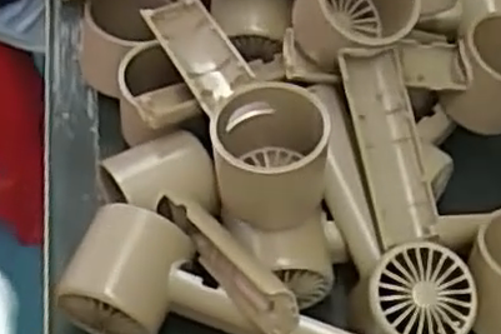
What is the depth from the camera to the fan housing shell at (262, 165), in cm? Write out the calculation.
Edge pixels: (269, 82), (269, 231)
Actual size across the view: about 7.6 cm
Apparent size = 231 - 82 = 149 px
Focal length: about 820 px
Distance from the camera = focal length * actual size / apparent size = 820 * 7.6 / 149 = 41.8 cm
